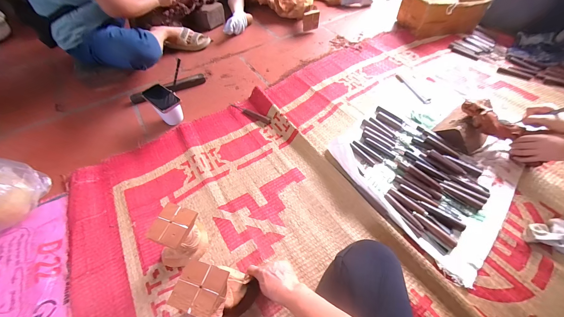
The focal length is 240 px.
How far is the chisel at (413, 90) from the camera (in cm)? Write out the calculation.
Edge pixels: (395, 75), (429, 103)
Real size ≈ 17.7 cm
Size in pixels = sqrt((429 - 395)^2 + (103 - 75)^2) = 44 px
Distance from the camera = focal length * real size / size in pixels = 240 * 17.7 / 44 = 96.5 cm
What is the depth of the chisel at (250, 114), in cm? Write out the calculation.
Edge pixels: (230, 105), (271, 122)
Real size ≈ 16.5 cm
Size in pixels = sqrt((271 - 230)^2 + (122 - 105)^2) = 44 px
Distance from the camera = focal length * real size / size in pixels = 240 * 16.5 / 44 = 90.0 cm
